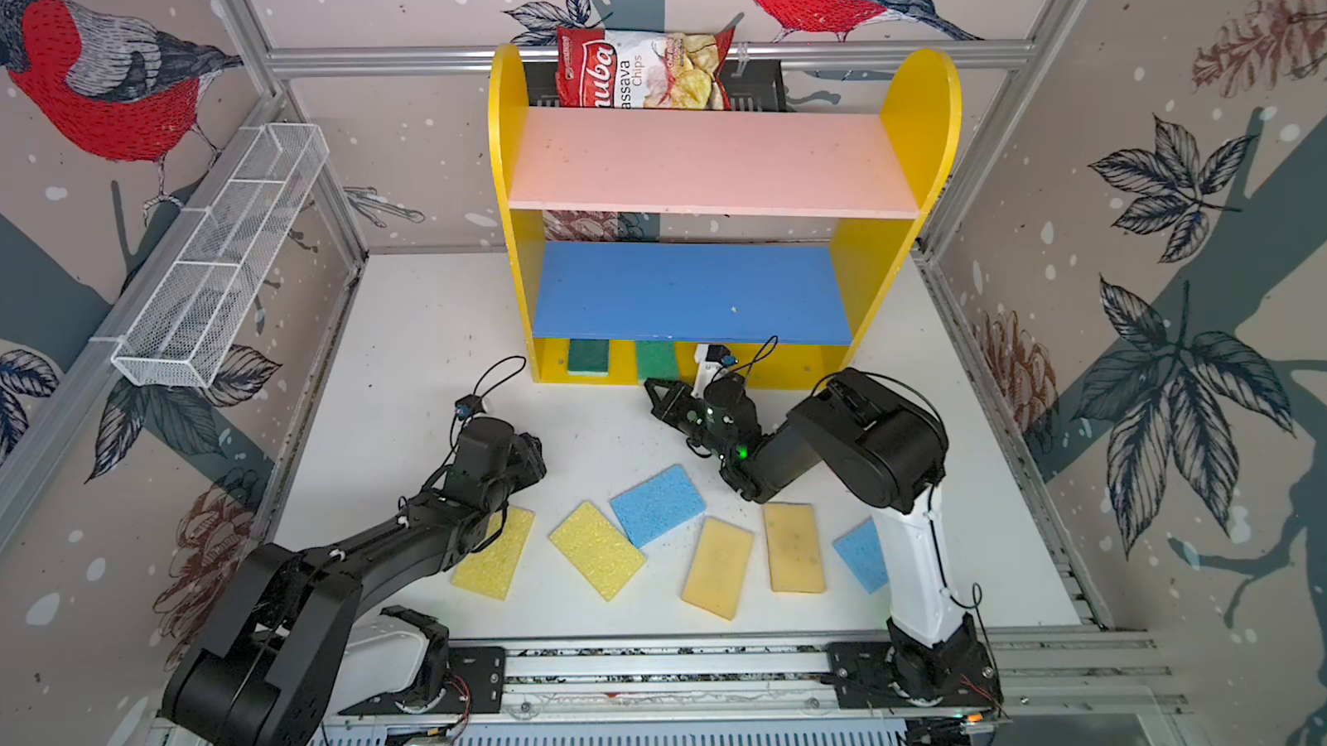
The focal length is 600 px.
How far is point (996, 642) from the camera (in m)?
0.78
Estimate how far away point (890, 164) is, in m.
0.78
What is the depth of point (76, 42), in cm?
64.8
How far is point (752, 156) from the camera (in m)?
0.78
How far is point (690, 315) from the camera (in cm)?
94.4
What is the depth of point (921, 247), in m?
1.26
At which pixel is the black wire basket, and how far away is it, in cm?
(748, 84), 92.8 cm
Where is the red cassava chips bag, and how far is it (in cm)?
(600, 68), 87.4 cm
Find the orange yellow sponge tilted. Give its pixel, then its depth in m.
(715, 582), 0.816 m
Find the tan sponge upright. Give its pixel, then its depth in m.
(793, 554), 0.837 m
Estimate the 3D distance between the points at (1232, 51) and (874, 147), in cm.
35.9
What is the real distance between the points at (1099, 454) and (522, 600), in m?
0.83
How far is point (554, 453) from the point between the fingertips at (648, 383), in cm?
19.0
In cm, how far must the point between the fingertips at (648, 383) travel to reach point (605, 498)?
20.0
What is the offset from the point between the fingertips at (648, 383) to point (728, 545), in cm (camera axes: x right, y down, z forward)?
10.4, 20.5, -15.4
